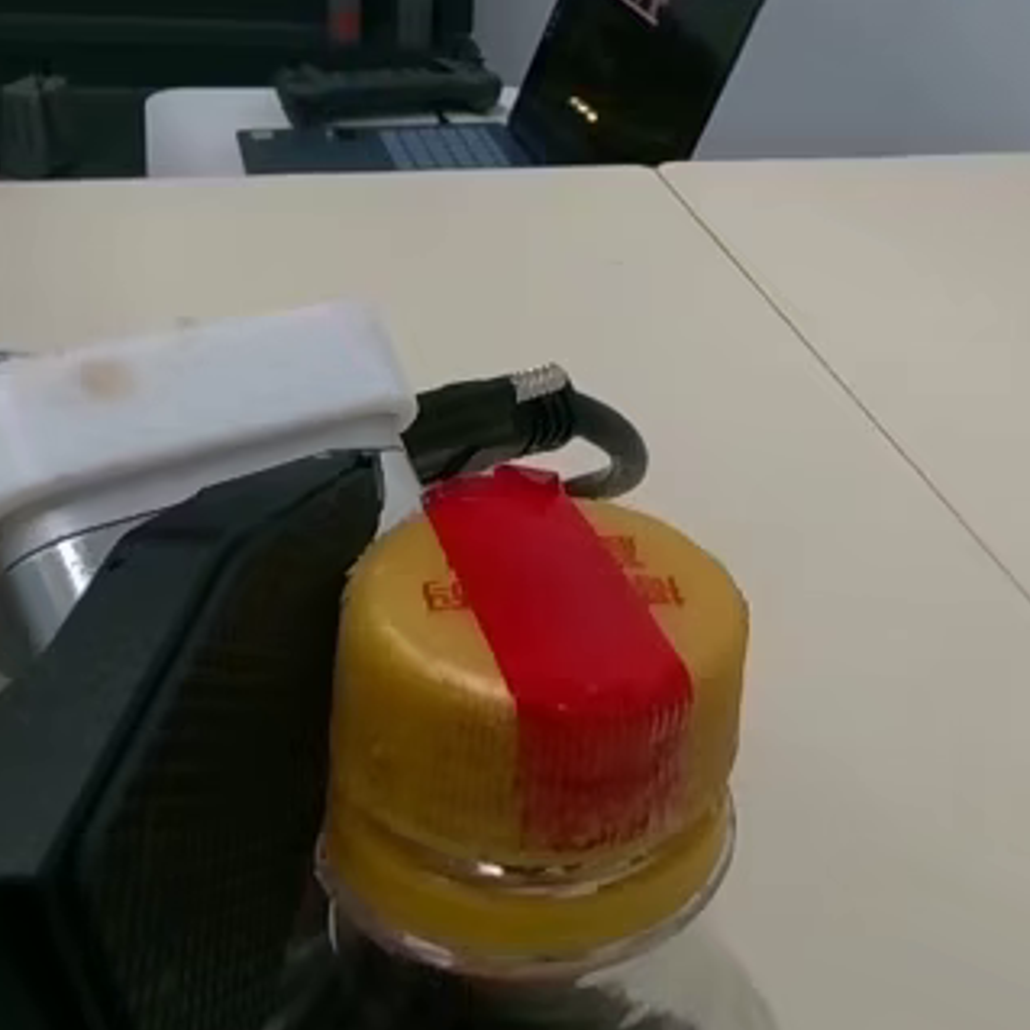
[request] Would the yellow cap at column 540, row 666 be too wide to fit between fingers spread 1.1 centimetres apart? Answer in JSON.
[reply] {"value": true}
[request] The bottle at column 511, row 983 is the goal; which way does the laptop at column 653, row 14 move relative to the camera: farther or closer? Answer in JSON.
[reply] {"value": "closer"}
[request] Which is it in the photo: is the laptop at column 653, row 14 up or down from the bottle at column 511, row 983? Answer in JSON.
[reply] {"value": "up"}
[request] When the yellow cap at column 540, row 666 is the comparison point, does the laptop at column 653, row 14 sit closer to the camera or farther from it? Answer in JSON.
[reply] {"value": "farther"}
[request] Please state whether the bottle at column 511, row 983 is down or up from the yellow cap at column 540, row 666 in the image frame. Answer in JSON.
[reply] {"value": "down"}
